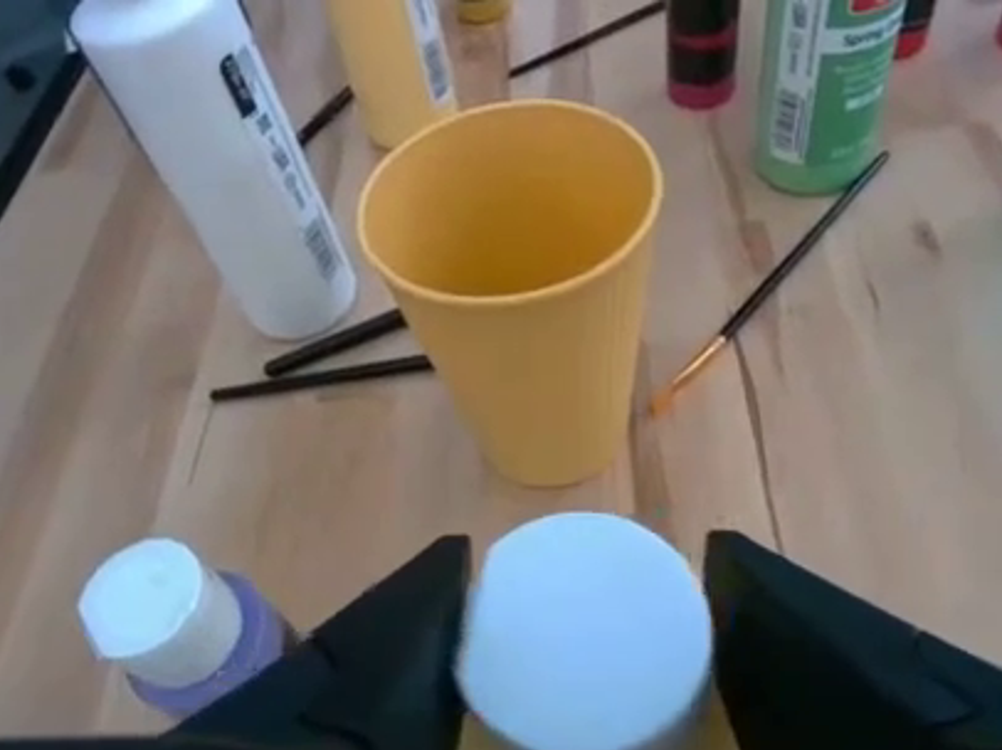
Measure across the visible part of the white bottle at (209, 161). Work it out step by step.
Actual span: about 4.7 cm
Opposite edges: (169, 186), (285, 116)
Span in the image = sqrt((285 - 169)^2 + (186 - 116)^2) = 135 px
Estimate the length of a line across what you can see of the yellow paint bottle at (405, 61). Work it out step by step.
Actual span: about 4.7 cm
Opposite edges: (349, 76), (445, 52)
Span in the image = sqrt((445 - 349)^2 + (76 - 52)^2) = 99 px
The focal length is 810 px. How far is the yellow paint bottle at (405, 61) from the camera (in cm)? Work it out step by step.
Depth = focal length * actual span / span in the image = 810 * 4.7 / 99 = 38.5 cm
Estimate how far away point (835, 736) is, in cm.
7.3
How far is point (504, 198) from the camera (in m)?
0.25
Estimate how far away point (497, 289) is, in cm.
27.1
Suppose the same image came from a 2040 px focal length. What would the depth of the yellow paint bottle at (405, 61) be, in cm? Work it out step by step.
Depth = focal length * actual span / span in the image = 2040 * 4.7 / 99 = 96.8 cm
